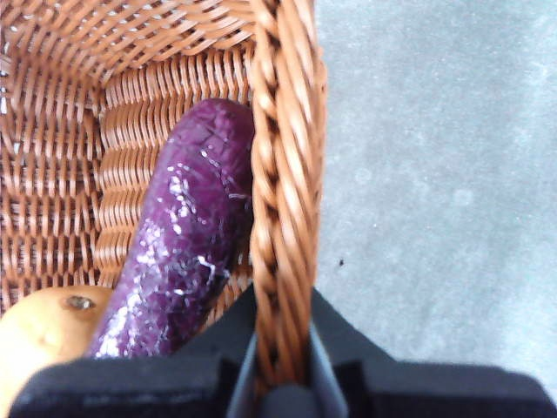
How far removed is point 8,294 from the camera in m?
0.22

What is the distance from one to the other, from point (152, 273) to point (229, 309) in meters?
0.05

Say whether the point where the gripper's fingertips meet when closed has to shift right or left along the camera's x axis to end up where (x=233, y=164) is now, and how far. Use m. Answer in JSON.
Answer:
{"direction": "left", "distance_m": 0.019}

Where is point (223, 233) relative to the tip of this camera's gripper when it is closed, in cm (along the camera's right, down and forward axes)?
(-2.2, -1.6, 0.8)

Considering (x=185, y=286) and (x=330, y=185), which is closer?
(x=185, y=286)

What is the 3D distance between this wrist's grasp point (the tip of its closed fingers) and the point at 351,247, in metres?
0.13

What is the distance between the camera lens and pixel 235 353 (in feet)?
0.27

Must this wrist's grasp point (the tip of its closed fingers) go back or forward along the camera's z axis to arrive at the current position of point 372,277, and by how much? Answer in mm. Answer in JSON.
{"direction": "forward", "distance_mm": 117}

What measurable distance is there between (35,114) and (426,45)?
0.814 ft

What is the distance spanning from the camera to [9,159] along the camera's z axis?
0.23 meters

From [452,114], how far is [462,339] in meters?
0.14

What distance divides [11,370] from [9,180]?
0.378 ft

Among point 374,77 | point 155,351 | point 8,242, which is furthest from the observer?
point 374,77

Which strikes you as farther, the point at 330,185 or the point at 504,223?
the point at 330,185

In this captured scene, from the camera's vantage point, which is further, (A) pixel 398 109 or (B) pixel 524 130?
(A) pixel 398 109

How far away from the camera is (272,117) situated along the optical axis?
0.327ft

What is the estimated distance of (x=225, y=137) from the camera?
0.14m

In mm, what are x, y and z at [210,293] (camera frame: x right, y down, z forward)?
(-27, 31, 142)

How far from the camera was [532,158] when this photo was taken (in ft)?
0.75

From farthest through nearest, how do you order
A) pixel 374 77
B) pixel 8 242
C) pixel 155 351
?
pixel 374 77
pixel 8 242
pixel 155 351

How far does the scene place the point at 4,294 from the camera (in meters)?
0.22

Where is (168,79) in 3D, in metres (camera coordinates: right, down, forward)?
(-0.069, -0.075, 0.231)

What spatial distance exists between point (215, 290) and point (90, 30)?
17.7 centimetres

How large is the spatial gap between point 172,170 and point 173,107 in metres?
0.10

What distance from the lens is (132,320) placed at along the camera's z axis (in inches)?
5.33

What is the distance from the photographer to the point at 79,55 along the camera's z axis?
0.24m

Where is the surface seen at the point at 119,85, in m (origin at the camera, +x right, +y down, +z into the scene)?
(-0.104, -0.077, 0.247)
